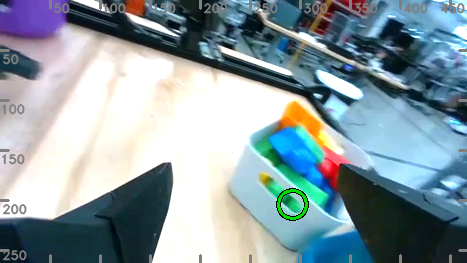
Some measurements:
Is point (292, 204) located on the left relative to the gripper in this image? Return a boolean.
False
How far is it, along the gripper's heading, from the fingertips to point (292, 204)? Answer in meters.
Roughly 0.12 m
